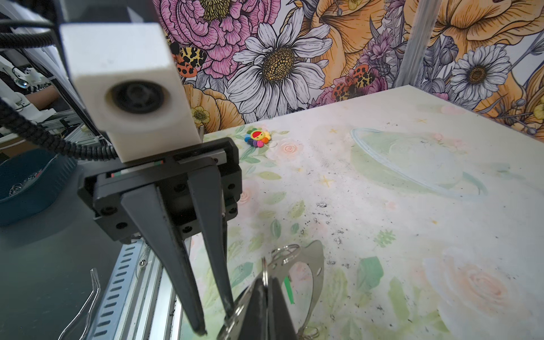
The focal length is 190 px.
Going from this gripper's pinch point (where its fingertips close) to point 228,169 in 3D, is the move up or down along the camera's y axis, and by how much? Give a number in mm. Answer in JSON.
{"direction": "up", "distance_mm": 57}

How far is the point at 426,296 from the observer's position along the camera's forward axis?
234mm

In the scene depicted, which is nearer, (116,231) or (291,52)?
(116,231)

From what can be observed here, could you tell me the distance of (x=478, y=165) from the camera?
36.6 centimetres

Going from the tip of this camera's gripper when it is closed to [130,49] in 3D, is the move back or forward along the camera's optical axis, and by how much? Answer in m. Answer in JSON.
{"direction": "back", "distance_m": 0.031}

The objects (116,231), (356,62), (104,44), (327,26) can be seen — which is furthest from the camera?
(356,62)

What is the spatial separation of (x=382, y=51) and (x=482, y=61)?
9.53 inches

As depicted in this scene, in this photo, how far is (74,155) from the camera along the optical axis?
0.13 metres

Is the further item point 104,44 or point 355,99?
point 355,99

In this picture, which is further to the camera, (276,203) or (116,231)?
(276,203)

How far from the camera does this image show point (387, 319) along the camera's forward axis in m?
0.22

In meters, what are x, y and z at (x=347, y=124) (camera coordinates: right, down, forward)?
(0.226, -0.140, 0.533)

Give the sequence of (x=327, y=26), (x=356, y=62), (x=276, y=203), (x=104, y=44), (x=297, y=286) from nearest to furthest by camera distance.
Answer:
1. (x=104, y=44)
2. (x=297, y=286)
3. (x=276, y=203)
4. (x=327, y=26)
5. (x=356, y=62)

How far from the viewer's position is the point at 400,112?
53.4cm

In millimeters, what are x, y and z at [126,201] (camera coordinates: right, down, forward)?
(-80, 12, 108)

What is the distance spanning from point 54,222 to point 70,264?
0.16 m

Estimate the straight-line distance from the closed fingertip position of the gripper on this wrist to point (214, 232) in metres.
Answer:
0.04

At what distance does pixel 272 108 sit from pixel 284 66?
0.13 meters

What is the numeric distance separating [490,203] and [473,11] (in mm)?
481

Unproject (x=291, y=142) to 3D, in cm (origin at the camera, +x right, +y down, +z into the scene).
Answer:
(6.6, -8.8, 51.1)

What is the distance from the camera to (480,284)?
0.23 meters

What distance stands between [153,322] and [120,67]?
31.4 centimetres

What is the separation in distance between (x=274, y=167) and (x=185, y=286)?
1.202ft

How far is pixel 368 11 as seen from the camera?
54.8 cm

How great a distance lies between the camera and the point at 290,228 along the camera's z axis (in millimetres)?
329

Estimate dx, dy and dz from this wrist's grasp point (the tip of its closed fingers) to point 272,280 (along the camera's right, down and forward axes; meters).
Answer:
(0.002, -0.007, -0.008)

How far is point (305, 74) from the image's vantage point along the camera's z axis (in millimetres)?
621
